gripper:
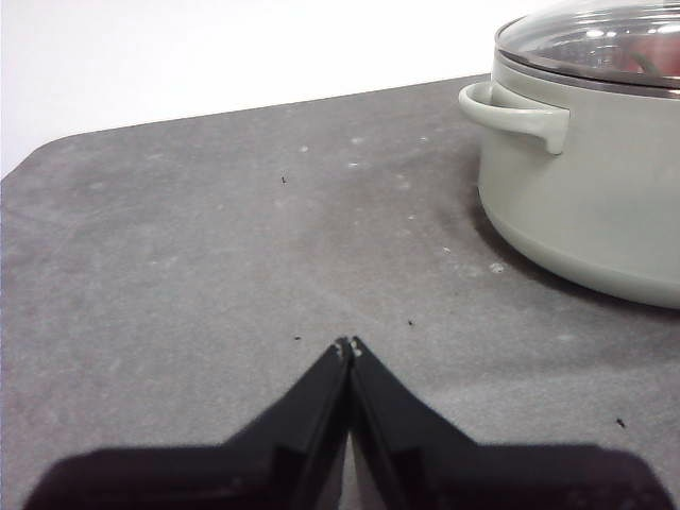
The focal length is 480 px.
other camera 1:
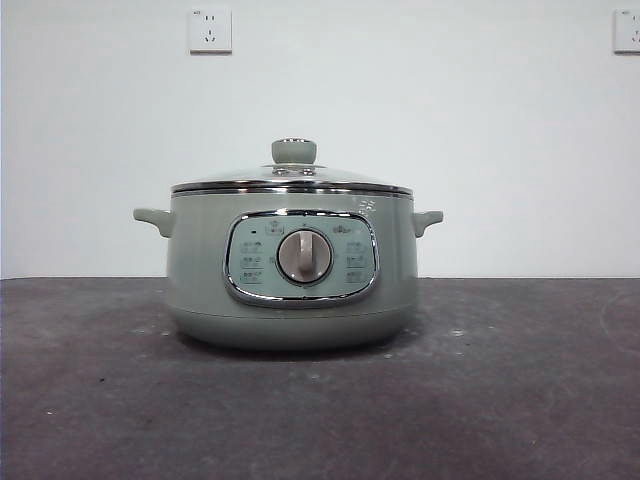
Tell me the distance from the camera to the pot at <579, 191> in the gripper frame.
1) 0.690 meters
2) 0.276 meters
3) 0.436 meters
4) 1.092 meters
2) 0.276 meters
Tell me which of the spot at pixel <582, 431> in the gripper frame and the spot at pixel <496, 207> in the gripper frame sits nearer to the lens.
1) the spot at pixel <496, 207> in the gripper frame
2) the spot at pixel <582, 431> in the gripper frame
2) the spot at pixel <582, 431> in the gripper frame
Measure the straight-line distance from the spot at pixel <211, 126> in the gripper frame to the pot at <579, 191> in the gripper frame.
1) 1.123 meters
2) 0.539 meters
2) 0.539 meters
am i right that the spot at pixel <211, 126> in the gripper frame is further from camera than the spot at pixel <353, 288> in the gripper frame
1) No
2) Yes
2) Yes
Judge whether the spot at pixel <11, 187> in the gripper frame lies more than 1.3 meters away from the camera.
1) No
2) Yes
1) No
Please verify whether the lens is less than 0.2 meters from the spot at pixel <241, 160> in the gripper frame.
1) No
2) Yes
1) No
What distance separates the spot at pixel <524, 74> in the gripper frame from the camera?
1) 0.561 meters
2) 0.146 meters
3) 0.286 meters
3) 0.286 meters
